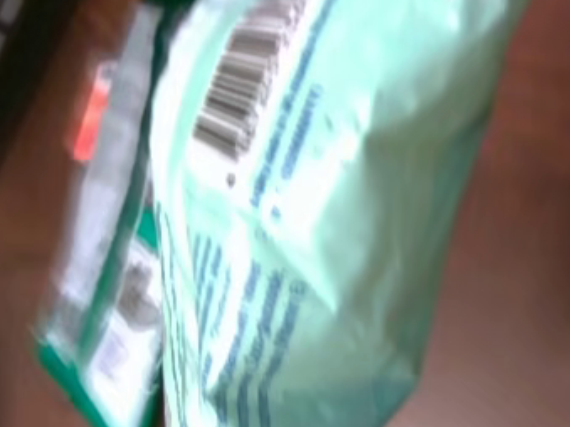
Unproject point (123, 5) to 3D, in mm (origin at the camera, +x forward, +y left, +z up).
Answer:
(454, 132, 169)

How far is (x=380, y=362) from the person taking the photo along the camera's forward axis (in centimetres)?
6.7

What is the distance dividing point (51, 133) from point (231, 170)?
44.8 cm

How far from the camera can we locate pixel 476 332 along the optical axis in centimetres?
23.5

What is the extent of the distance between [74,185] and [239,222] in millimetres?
399

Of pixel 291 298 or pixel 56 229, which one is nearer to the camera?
pixel 291 298

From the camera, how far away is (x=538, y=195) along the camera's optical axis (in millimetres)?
234

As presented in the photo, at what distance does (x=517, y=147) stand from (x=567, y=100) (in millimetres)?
28

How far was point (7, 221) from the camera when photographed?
0.48m

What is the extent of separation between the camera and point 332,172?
0.07 metres

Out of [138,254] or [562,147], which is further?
[138,254]

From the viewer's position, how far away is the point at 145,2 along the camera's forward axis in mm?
359

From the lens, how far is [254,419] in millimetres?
65

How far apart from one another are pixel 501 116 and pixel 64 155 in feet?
1.14

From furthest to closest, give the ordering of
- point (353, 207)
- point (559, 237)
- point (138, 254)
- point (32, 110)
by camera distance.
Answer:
1. point (32, 110)
2. point (138, 254)
3. point (559, 237)
4. point (353, 207)

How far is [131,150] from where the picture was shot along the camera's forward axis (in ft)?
1.12

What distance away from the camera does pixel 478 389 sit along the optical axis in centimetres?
22.8

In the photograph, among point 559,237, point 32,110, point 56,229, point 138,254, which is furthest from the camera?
point 32,110

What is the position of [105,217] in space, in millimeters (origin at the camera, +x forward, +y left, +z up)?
(352, 116, -3)

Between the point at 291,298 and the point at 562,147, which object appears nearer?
the point at 291,298

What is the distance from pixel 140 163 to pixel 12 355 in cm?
22.1

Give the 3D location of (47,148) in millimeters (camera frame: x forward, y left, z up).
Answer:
(473, 204, 55)

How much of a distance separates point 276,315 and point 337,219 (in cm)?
1.4
